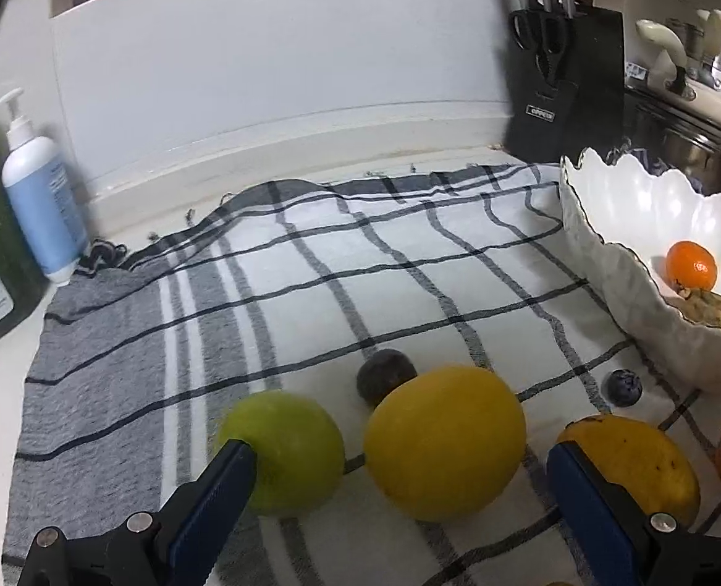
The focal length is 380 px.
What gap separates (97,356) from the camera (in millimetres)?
204

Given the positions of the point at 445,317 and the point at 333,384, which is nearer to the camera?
the point at 333,384

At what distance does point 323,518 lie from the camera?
13.1cm

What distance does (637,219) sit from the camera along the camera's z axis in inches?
10.91

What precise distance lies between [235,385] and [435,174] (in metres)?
0.278

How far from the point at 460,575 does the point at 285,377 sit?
0.411 feet

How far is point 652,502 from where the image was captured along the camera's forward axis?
0.307ft

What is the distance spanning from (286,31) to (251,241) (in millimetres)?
220

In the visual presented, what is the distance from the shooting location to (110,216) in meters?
0.326

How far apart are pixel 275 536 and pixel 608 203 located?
339 millimetres

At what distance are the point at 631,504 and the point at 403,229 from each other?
9.97 inches

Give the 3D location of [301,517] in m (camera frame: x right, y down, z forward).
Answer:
(-0.026, 0.088, 0.132)

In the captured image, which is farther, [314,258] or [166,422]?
[314,258]

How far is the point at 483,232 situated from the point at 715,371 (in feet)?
0.665

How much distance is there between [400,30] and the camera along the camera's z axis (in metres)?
0.350

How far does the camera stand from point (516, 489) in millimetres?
134

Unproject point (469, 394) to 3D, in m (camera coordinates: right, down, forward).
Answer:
(0.036, 0.033, 0.118)

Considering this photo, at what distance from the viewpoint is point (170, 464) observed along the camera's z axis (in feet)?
0.494

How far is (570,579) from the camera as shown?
99 mm

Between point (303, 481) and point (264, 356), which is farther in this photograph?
point (264, 356)

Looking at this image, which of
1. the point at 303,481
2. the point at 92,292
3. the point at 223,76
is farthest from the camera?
the point at 223,76

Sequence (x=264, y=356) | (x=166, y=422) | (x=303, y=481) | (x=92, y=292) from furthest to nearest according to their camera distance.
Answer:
(x=92, y=292) → (x=264, y=356) → (x=166, y=422) → (x=303, y=481)

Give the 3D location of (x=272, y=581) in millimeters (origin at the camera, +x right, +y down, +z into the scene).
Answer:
(-37, 107, 111)
